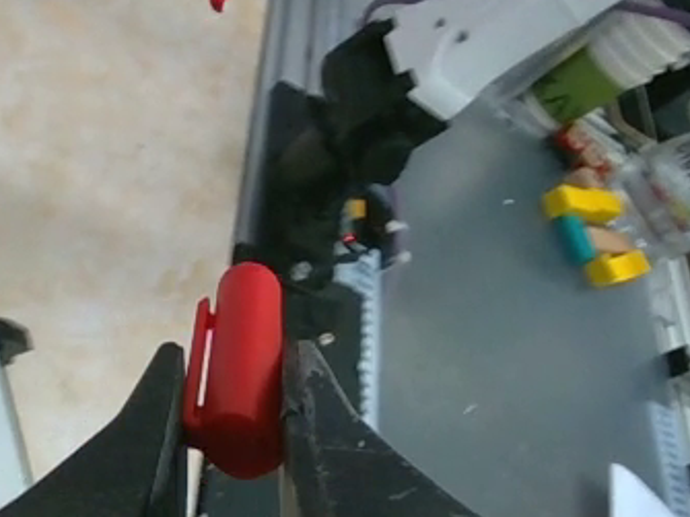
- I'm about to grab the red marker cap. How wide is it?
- 1.3 cm
